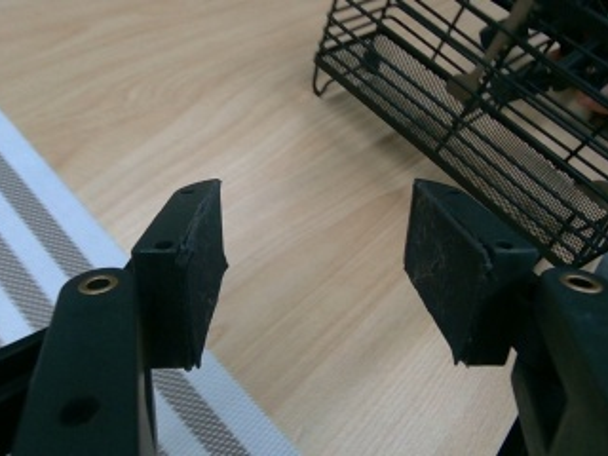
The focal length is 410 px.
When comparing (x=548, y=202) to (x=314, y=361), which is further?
(x=548, y=202)

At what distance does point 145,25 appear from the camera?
0.990ft

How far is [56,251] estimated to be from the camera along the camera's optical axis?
190mm

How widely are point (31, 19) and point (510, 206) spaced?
0.345 m

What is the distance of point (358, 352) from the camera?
201 mm

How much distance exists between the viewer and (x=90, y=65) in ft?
0.867

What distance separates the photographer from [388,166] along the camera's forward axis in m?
0.278

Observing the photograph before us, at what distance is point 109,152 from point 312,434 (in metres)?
0.181

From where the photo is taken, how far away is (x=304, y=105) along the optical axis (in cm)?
29.3

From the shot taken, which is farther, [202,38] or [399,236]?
[202,38]

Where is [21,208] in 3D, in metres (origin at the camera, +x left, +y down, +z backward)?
(0.139, -0.010, -0.198)

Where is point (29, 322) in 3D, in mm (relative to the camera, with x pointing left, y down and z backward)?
(116, 40, -170)

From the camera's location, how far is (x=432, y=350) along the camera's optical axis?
0.694ft

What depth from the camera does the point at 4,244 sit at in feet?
0.611

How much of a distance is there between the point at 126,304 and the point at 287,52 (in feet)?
0.983

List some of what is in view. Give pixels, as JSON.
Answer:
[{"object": "basket", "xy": [500, 124]}]

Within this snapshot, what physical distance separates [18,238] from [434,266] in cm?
18.9

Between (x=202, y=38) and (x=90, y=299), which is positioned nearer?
(x=90, y=299)
